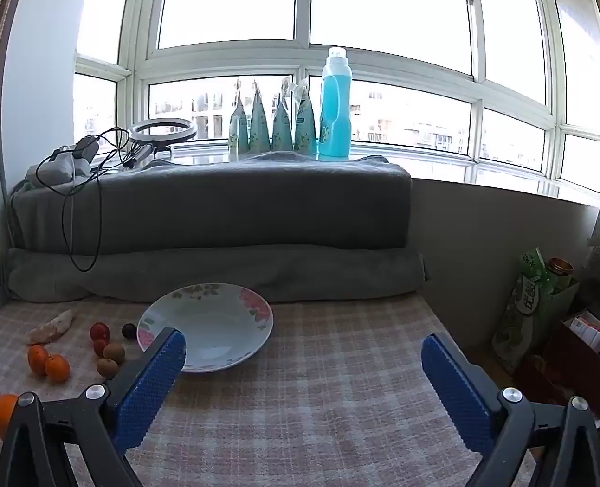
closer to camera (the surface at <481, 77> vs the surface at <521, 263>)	the surface at <521, 263>
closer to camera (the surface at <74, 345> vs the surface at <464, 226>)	the surface at <74, 345>
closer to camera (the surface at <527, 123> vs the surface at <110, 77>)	the surface at <110, 77>
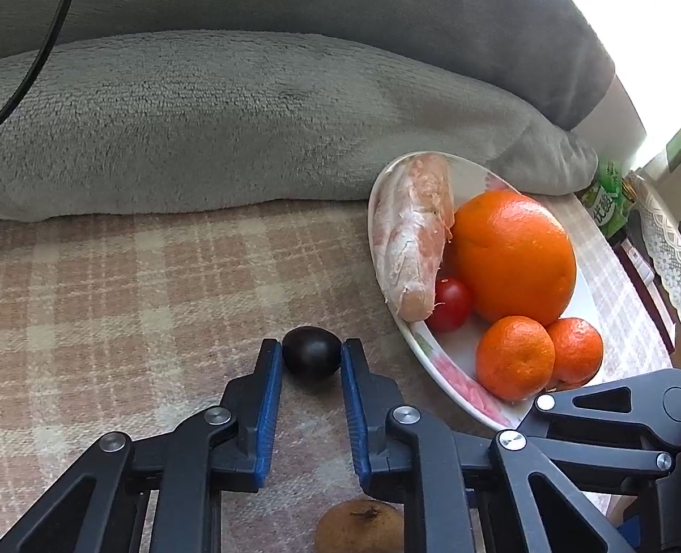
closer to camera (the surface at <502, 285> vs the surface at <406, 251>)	the surface at <406, 251>
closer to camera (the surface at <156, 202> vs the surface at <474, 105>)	the surface at <156, 202>
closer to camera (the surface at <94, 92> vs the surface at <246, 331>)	the surface at <94, 92>
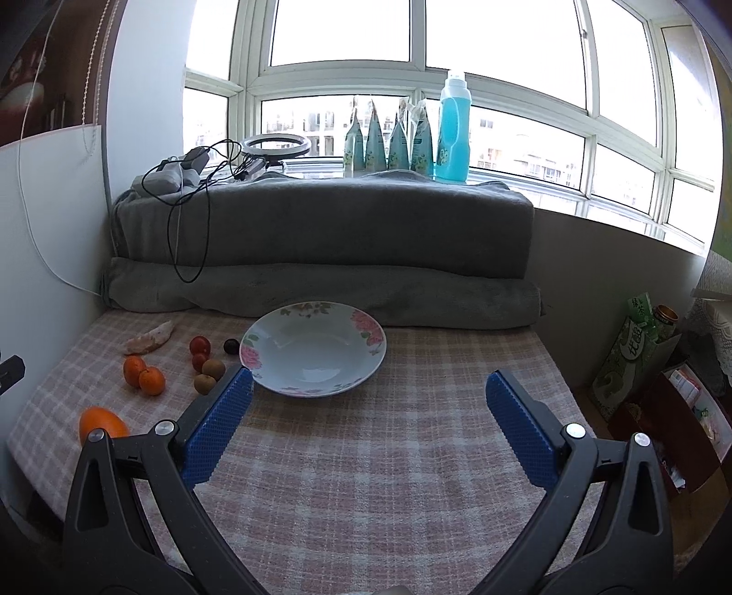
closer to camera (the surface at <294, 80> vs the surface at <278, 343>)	the surface at <278, 343>
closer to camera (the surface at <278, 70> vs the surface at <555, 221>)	the surface at <555, 221>
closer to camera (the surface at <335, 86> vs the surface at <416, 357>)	the surface at <416, 357>
